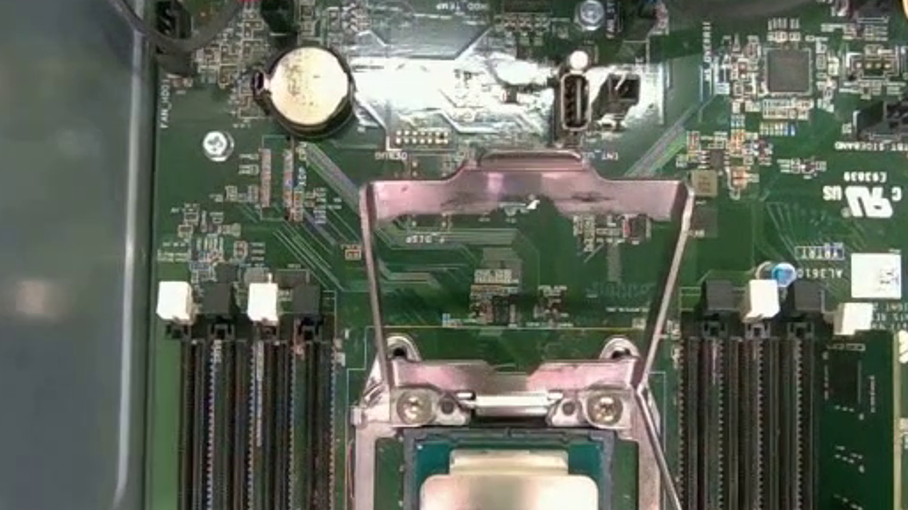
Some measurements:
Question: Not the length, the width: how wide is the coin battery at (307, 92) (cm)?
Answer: 2.3

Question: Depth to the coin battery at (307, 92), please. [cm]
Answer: 17.4

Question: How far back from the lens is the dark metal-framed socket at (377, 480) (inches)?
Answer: 6.8

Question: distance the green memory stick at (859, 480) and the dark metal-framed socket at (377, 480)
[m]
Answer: 0.112

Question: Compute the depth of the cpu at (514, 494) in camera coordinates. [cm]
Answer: 16.8

